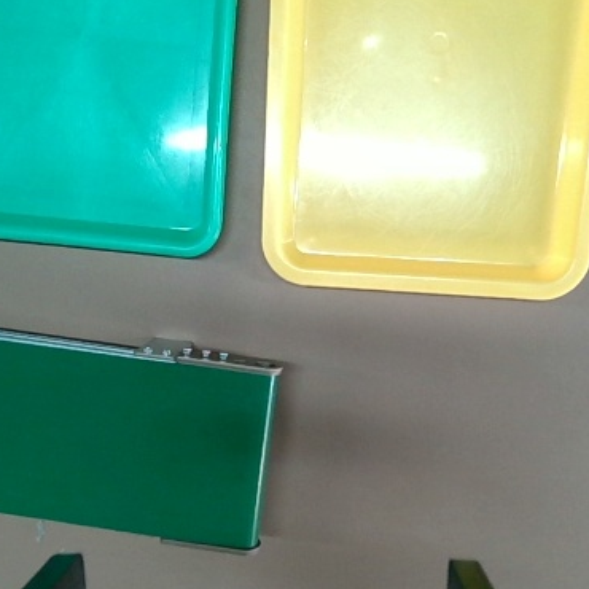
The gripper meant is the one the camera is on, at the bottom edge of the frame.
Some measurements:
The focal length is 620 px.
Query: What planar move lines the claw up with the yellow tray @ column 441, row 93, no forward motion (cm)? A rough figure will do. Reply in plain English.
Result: 12cm right and 23cm up, then it's aligned.
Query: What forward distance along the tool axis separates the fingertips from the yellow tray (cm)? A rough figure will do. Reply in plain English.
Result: 36cm along the approach axis.
